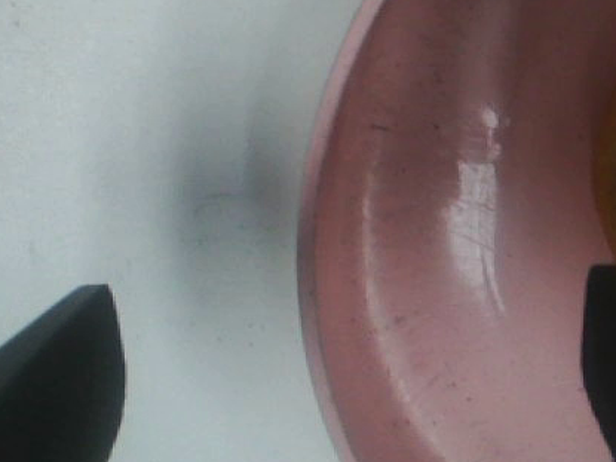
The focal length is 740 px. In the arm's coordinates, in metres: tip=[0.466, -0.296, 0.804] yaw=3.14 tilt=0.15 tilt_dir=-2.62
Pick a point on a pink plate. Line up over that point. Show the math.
Pink plate: pixel (459, 253)
Spot straight below the gripper: (313, 234)
Offset right in the picture: about 0.031 m
Offset up in the picture: about -0.005 m
Picture right, in the arm's axes = (cos(yaw), sin(yaw)) = (cos(3.14), sin(3.14)) = (-1.000, 0.002)
Picture up, in the arm's axes = (-sin(yaw), cos(yaw)) = (-0.002, -1.000)
Move = offset right * picture right + offset up * picture up = 0.031 * (-1.000, 0.002) + (-0.005) * (-0.002, -1.000) = (-0.031, 0.005) m
Target = tip + move = (0.466, -0.296) + (-0.031, 0.005) = (0.435, -0.291) m
Distance to move = sqrt((-0.031)^2 + 0.005^2) = 0.031 m
Lined up before moving (within 0.02 m)? 0.031 >= 0.02, so no
